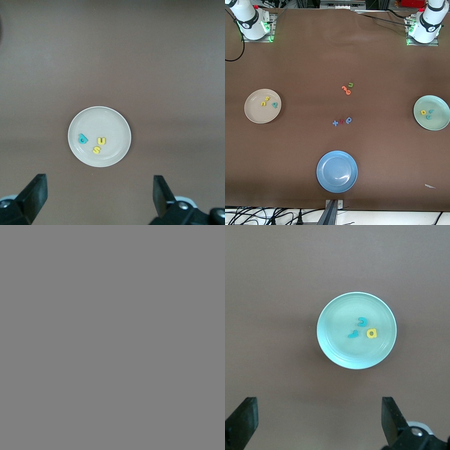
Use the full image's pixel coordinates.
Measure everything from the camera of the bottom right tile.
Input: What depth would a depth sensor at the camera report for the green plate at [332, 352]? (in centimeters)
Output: 55.1 centimetres
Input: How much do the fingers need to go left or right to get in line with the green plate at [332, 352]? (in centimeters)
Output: right: 0.6 centimetres
